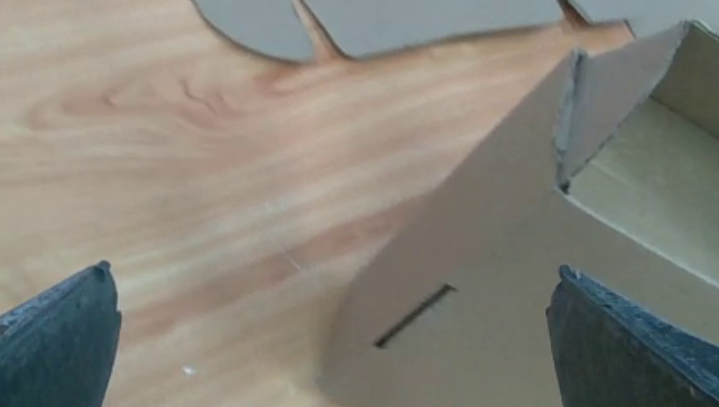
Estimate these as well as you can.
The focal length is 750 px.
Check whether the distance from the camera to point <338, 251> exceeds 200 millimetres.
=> Yes.
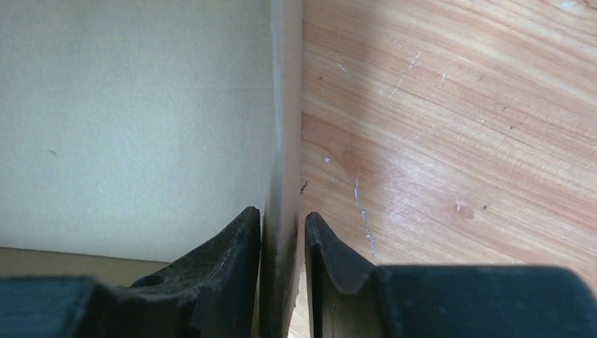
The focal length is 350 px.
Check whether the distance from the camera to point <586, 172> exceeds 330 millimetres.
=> No.
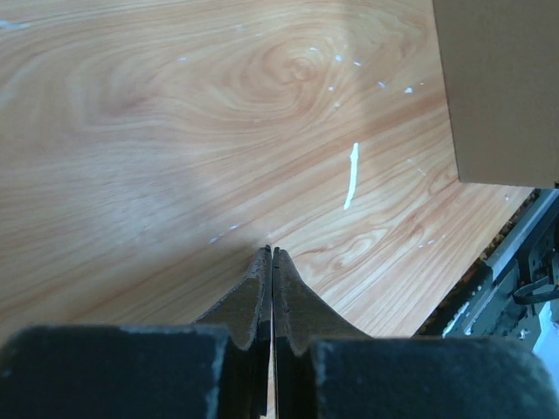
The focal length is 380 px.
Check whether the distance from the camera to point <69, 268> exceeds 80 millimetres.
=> Yes.
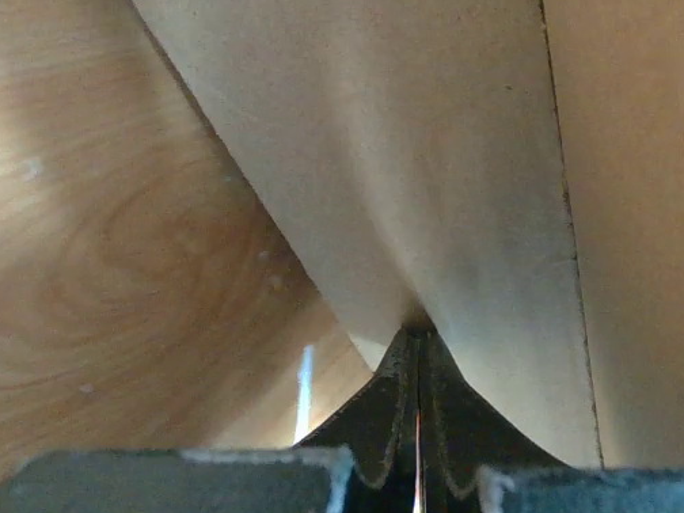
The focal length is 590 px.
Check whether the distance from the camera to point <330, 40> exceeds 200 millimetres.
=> No.
